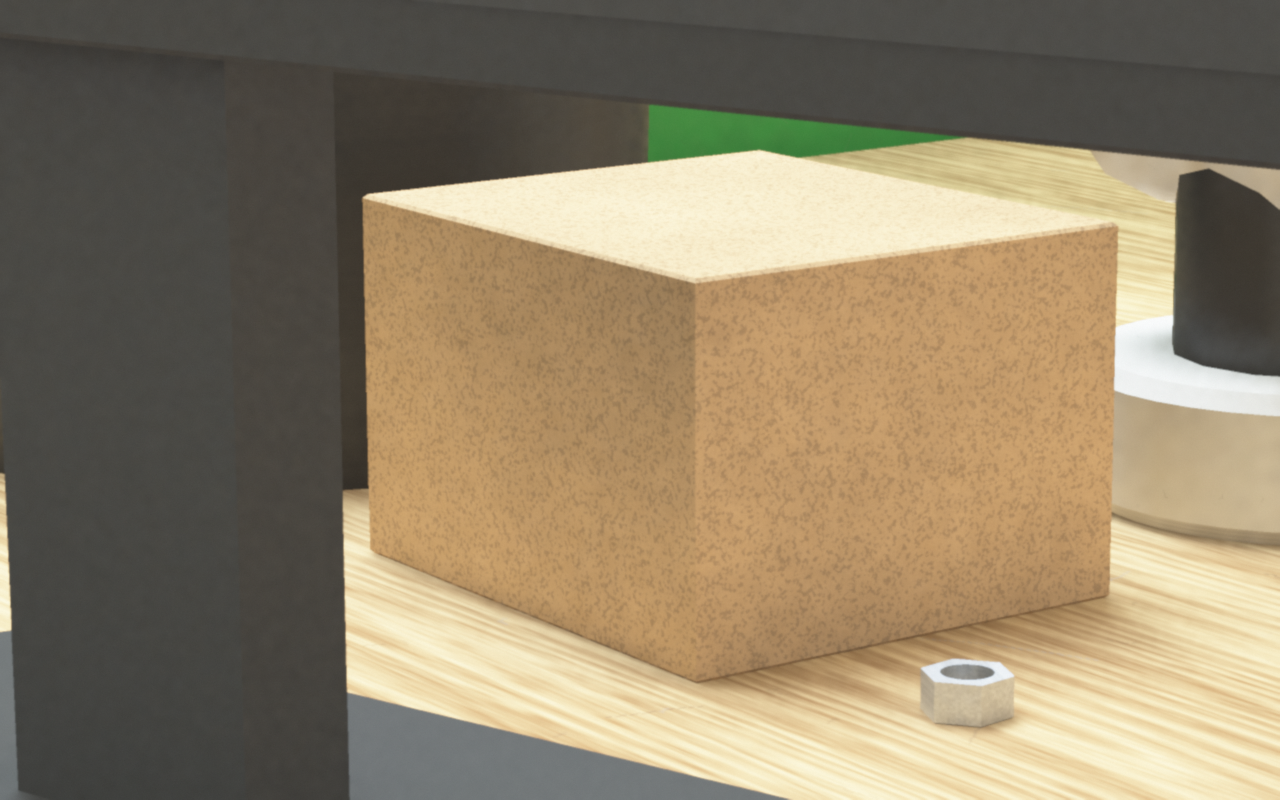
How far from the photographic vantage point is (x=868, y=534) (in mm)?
748

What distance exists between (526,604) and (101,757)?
17.1cm

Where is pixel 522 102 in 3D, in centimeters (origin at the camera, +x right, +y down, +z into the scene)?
(-2.8, -7.2, 88.9)

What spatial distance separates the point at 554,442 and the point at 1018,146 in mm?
693

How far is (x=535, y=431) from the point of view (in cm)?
76.6

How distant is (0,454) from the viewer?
0.91m

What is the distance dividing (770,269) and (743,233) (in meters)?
0.04

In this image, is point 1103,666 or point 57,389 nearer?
point 57,389

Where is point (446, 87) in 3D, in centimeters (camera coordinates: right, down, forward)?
(-4.6, -7.5, 87.5)

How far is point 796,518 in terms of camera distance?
737 mm

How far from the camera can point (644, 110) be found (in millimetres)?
948

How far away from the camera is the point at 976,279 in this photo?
753mm

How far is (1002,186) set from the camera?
4.366 ft

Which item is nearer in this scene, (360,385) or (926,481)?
(926,481)

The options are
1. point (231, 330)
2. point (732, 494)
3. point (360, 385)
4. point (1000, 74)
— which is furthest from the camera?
point (360, 385)

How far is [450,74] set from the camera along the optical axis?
1.750 feet

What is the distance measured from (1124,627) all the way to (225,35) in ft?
0.94
